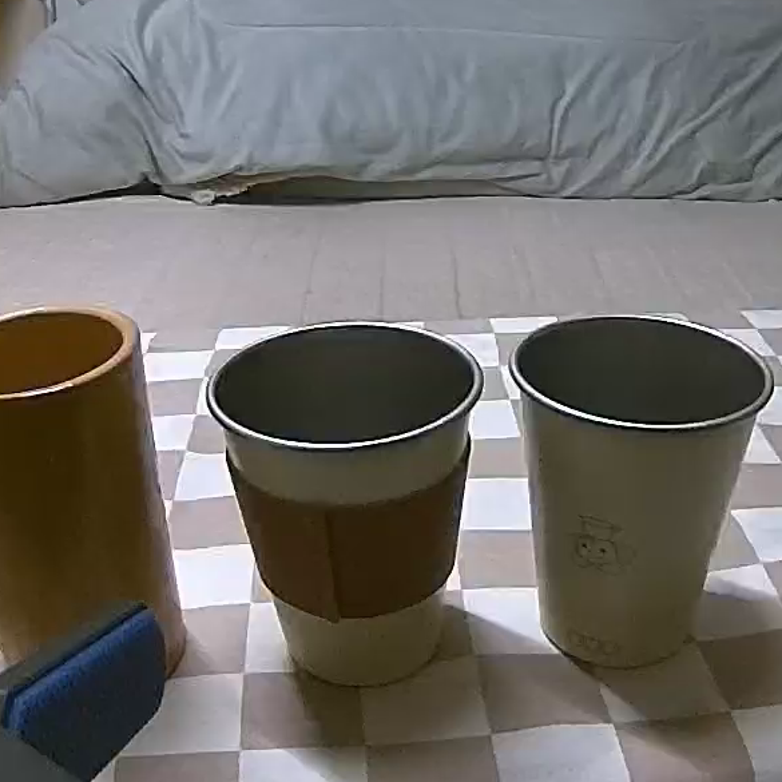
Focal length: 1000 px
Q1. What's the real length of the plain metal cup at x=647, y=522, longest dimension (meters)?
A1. 0.120 meters

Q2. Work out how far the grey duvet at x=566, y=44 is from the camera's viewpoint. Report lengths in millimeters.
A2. 1156 millimeters

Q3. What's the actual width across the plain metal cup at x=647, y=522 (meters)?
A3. 0.066 meters

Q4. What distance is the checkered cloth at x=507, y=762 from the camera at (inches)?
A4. 11.7 inches

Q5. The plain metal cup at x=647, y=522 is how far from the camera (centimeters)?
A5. 30.5 centimeters

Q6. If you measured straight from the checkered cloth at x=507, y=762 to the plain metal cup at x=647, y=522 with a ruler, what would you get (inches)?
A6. 3.5 inches

